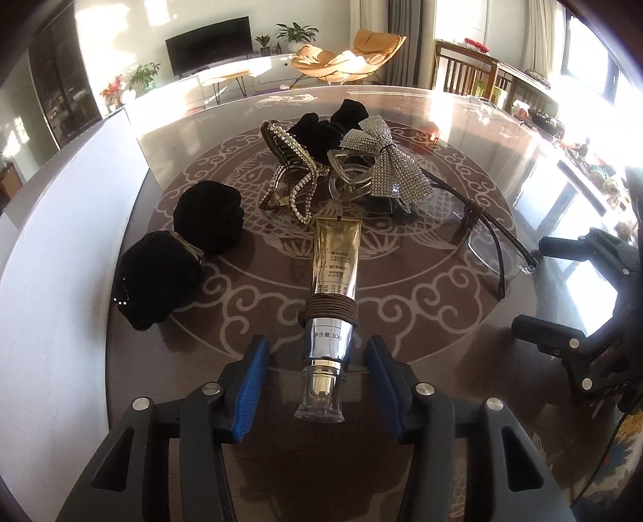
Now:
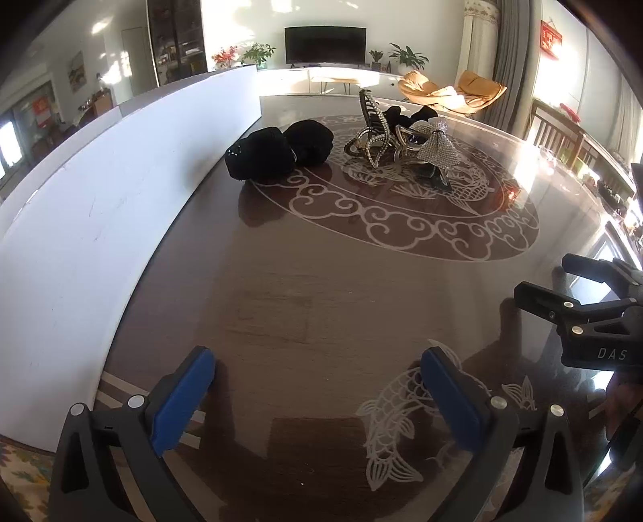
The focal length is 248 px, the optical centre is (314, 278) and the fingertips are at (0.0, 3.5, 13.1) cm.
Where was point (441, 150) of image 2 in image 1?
[402, 176]
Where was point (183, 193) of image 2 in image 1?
[94, 353]
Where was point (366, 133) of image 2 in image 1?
[284, 174]
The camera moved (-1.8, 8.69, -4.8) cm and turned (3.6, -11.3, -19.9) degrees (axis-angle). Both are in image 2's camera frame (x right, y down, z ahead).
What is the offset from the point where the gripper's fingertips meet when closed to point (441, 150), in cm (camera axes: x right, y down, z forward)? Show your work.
Match in image 1: (402, 176)
Lens distortion: too large to triangulate
Depth by eye ≈ 18.1 cm
Right of the camera ≈ 11.5 cm
Down from the camera ≈ -11.6 cm
From the fingertips = (right, down, depth) - fingertips = (11.5, -11.6, 18.1) - (0.0, 3.5, 13.1) = (11.5, -15.1, 5.0) cm
Is that point where the fingertips would close? no
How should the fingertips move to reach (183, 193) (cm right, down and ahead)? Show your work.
Match in image 1: (94, 353)
Lens distortion: too large to triangulate
Depth by eye ≈ 18.9 cm
Right of the camera ≈ -11.7 cm
Down from the camera ≈ -7.6 cm
From the fingertips = (right, down, depth) - fingertips = (-11.7, -7.6, 18.9) - (0.0, 3.5, 13.1) = (-11.7, -11.1, 5.8) cm
Is that point where the fingertips would close? no
